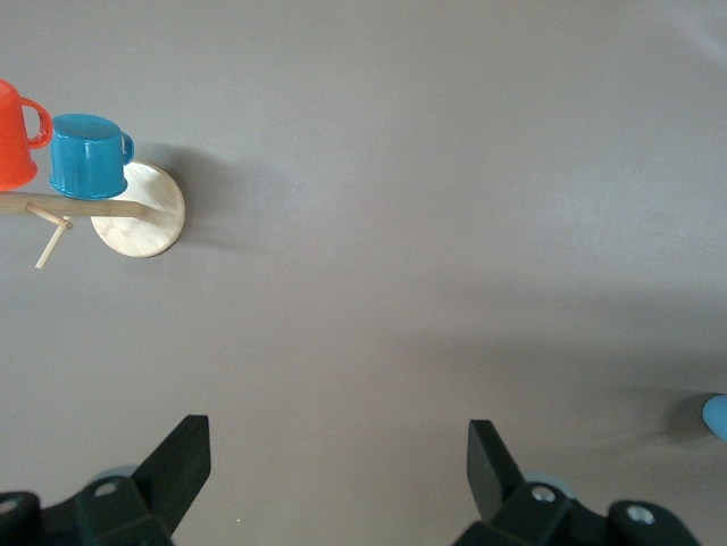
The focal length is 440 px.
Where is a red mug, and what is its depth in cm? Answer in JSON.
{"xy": [18, 170], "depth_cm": 35.5}
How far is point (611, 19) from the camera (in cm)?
55.7
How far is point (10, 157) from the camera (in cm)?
34.5
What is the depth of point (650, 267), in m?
0.60
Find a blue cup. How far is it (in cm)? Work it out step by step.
Pixel: (92, 150)
Opposite edges: (90, 199), (93, 116)
Apparent span = sqrt((93 - 90)^2 + (199 - 116)^2) = 83 px
Physical span ≈ 8.7 cm
Depth = focal length * physical span / apparent span = 440 * 8.7 / 83 = 46.1 cm
